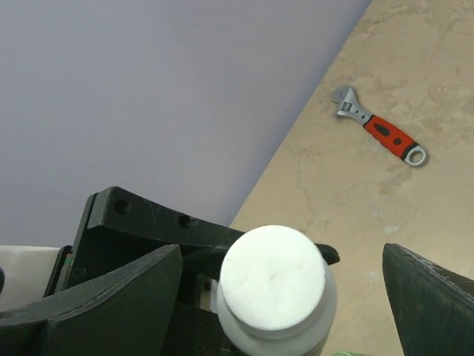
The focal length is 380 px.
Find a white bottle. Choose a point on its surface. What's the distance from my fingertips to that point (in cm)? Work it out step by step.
Where the fingertips would meet: pixel (278, 243), depth ≈ 14.6 cm
White bottle: pixel (276, 298), depth ≈ 13.5 cm
Ahead = object depth - fingertip depth = 13.5 - 14.6 = -1.1 cm
Right of the fingertips ≈ -0.1 cm
Down from the fingertips ≈ 1.6 cm
Straight-line distance = √(ahead² + right² + down²) = √((-1.1)² + (-0.1)² + 1.6²) = 1.9 cm
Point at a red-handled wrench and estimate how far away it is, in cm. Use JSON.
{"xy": [394, 139], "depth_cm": 59.9}
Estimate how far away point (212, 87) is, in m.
0.71
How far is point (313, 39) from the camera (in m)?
0.80
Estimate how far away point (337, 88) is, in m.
0.74
